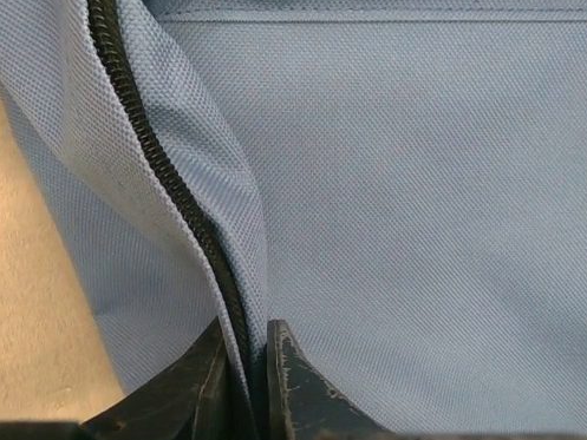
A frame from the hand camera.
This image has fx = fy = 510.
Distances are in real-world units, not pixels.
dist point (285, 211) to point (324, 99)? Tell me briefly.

~0.044 m

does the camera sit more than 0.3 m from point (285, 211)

no

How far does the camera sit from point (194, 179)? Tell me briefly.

It's roughly 0.120 m from the lens.

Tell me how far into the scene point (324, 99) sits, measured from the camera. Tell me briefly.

0.193 m from the camera.

